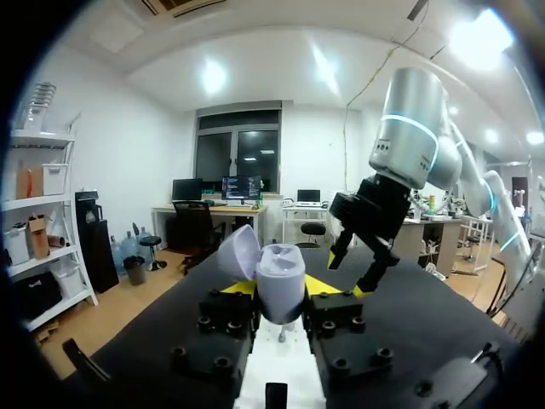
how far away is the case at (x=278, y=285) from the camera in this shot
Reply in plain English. From the lens, the case at (x=278, y=285) is about 0.08 m away.
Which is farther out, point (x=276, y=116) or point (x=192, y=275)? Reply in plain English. Of point (x=276, y=116) and point (x=192, y=275), the one farther from the camera is point (x=276, y=116).
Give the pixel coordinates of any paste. I can't tell, because I don't see any paste.
